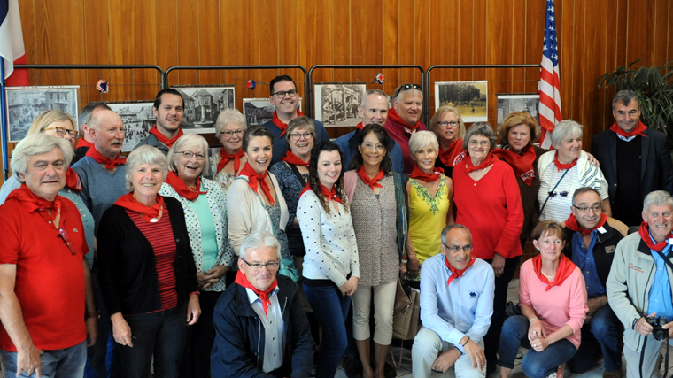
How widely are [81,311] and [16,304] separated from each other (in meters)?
0.32

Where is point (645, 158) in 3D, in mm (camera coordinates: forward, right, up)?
(5397, 2367, 230)

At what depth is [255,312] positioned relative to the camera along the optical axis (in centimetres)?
343

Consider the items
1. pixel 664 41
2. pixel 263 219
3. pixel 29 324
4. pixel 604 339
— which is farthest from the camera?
pixel 664 41

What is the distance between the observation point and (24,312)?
117 inches

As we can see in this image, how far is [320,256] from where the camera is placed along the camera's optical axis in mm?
3990

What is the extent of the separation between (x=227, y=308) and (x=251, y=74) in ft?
9.63

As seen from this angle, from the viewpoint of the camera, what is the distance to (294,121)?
4.43 m

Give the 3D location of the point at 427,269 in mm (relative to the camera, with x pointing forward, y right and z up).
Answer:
(4353, 563, -500)

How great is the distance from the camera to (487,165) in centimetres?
470

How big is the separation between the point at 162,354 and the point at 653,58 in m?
6.92

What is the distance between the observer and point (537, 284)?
458cm

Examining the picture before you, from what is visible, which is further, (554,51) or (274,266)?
(554,51)

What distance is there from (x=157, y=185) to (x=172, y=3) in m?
2.58

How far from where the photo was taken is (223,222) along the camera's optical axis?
397cm

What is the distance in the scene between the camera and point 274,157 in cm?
502

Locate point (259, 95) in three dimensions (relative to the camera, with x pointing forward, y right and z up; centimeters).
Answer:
(595, -66, 80)

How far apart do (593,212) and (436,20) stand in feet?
9.74

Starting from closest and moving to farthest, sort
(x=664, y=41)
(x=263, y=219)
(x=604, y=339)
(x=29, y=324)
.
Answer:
1. (x=29, y=324)
2. (x=263, y=219)
3. (x=604, y=339)
4. (x=664, y=41)

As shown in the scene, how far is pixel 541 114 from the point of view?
708 cm

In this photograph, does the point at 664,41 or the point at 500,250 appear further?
the point at 664,41

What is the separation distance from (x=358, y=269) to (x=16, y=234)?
195cm

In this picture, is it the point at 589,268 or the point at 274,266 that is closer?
the point at 274,266
